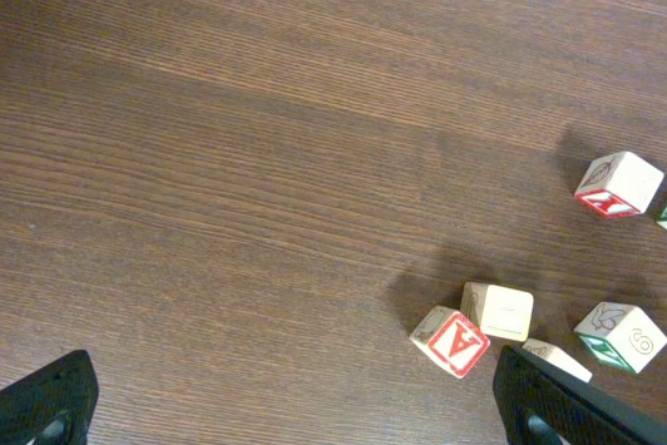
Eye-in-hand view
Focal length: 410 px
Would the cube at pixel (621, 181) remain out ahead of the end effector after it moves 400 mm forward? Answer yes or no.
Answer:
no
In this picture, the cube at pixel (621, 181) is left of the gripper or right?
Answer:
right
